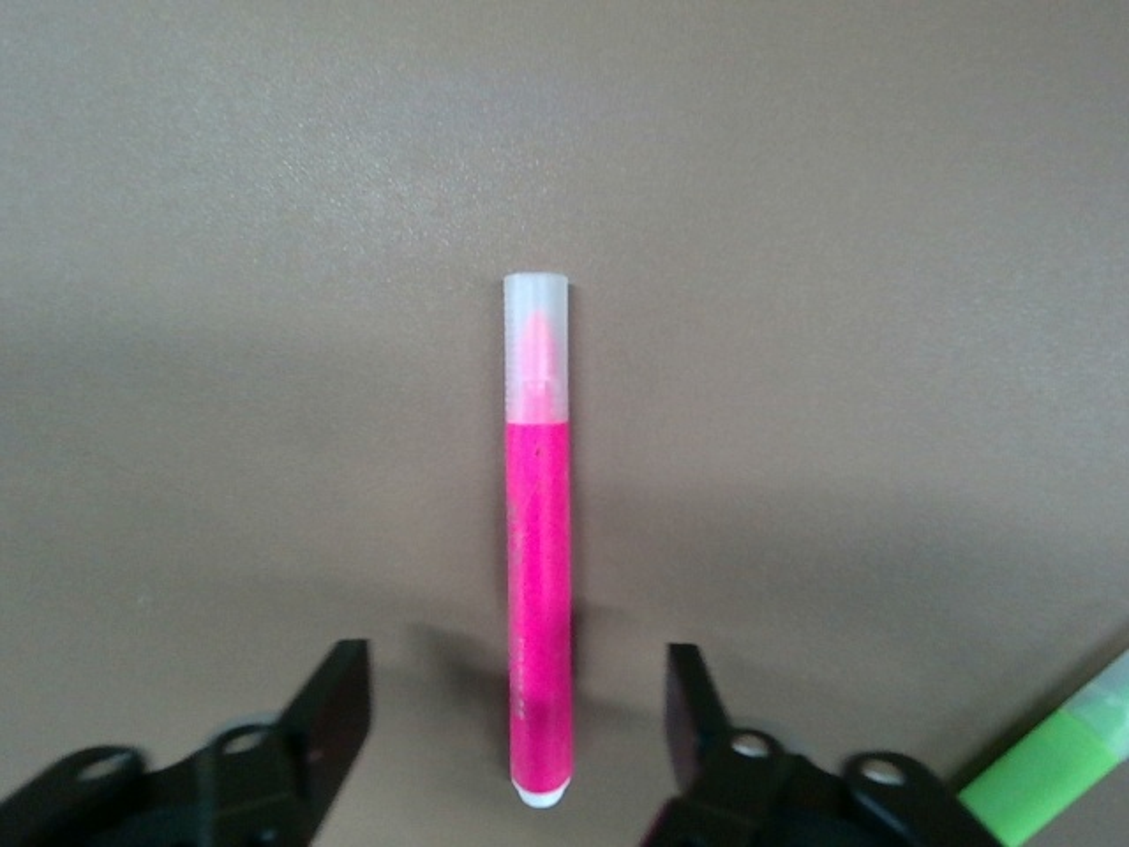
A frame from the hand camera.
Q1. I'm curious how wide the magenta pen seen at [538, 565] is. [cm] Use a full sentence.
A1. For the magenta pen seen at [538, 565], the width is 1.6 cm.

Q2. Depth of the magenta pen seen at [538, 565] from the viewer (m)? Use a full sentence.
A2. The depth of the magenta pen seen at [538, 565] is 0.166 m.

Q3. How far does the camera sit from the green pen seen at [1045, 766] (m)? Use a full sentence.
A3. The range from the camera to the green pen seen at [1045, 766] is 0.164 m.

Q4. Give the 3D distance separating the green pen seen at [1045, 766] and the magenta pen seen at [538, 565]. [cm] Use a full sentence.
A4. The vector from the green pen seen at [1045, 766] to the magenta pen seen at [538, 565] has a length of 13.2 cm.

